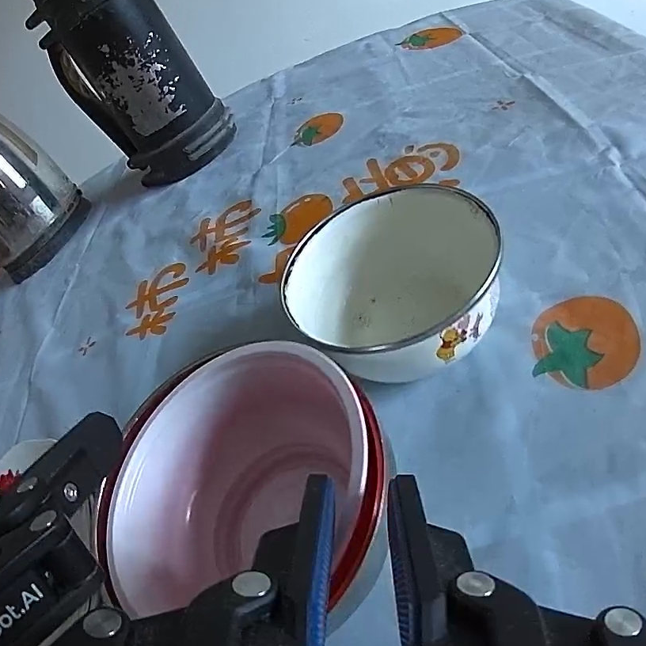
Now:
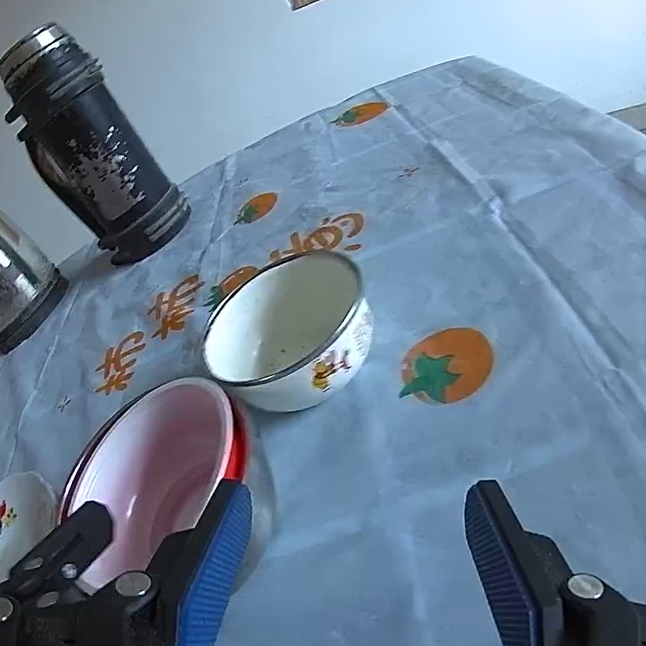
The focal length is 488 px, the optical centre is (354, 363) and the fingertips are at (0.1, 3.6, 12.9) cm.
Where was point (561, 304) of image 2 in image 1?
out of view
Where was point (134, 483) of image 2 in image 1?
[198, 462]
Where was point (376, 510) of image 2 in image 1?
[512, 517]
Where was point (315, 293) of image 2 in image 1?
[423, 236]
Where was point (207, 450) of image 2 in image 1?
[299, 429]
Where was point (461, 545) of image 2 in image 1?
[614, 567]
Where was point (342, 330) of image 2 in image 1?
[483, 293]
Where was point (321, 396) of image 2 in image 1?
[440, 367]
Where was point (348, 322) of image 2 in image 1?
[490, 283]
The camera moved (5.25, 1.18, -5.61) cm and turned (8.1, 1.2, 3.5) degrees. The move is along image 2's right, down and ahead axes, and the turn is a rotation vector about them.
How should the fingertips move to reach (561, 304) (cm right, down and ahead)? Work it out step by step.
Match in image 1: out of view, so can't triangulate
Depth by eye ≈ 26.2 cm
Right of the camera ≈ 12.0 cm
Down from the camera ≈ -3.4 cm
From the fingertips = (right, down, depth) - fingertips = (12.0, -3.4, 26.2) - (0.1, 3.6, 12.9) = (11.9, -7.0, 13.3) cm
Is that point where the fingertips would close? no
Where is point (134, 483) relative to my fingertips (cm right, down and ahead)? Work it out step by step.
Match in image 1: (198, 462)
Lens distortion: too large to triangulate
Depth by eye ≈ 24.8 cm
Right of the camera ≈ -12.3 cm
Down from the camera ≈ 6.7 cm
From the fingertips = (right, down, depth) - fingertips = (-12.3, 6.7, 24.8) - (0.1, 3.6, 12.9) = (-12.4, 3.1, 11.9) cm
Is that point where the fingertips would close? no
